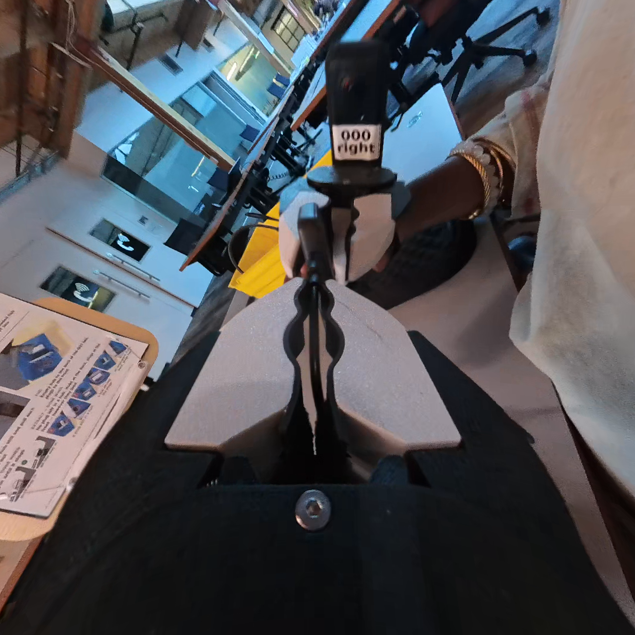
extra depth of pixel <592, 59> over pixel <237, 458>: 2.7 inches.
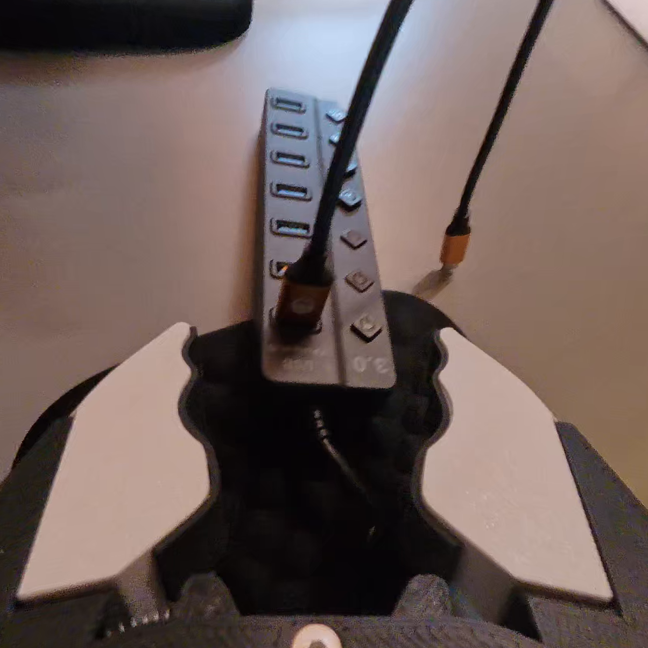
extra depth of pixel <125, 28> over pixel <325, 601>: 4.2 inches.
